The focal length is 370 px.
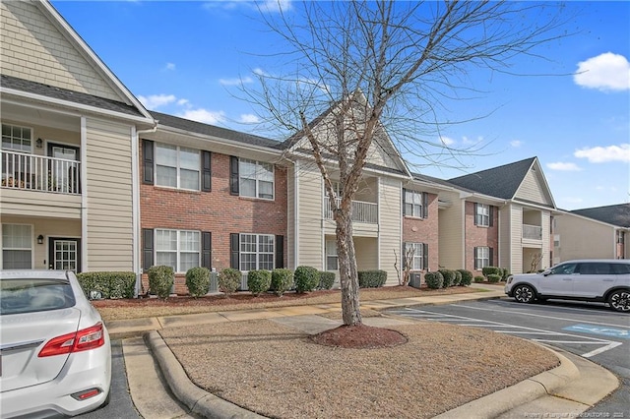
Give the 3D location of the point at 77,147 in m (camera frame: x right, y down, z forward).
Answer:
(-7.97, -2.10, 12.49)

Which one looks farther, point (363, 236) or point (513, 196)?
point (513, 196)

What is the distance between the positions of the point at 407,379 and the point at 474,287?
58.4 ft

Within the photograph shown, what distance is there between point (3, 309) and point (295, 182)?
1280 cm

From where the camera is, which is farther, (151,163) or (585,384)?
(151,163)

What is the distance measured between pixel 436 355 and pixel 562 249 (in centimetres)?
4191

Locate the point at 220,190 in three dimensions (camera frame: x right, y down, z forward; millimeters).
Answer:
(-3708, -749, 14547)

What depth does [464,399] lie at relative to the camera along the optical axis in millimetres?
4086

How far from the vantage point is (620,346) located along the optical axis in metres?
7.44

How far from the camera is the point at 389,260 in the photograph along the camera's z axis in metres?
19.5

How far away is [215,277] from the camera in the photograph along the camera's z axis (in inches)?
546

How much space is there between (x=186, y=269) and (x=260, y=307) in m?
3.81

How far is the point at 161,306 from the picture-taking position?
34.9 feet

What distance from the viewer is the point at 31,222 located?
1160 centimetres

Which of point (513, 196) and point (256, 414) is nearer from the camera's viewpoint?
point (256, 414)

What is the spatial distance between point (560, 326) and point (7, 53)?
16911 millimetres

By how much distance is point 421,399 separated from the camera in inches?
160

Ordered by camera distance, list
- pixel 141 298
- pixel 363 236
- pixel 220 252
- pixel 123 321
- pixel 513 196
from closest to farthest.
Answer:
pixel 123 321 → pixel 141 298 → pixel 220 252 → pixel 363 236 → pixel 513 196

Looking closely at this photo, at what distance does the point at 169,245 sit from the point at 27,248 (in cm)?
413

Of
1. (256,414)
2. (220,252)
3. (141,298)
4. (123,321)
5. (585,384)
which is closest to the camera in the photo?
(256,414)

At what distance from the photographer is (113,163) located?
11664 mm

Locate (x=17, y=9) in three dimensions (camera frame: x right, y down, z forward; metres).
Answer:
(-8.71, -5.86, 10.90)

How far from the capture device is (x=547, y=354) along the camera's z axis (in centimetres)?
614
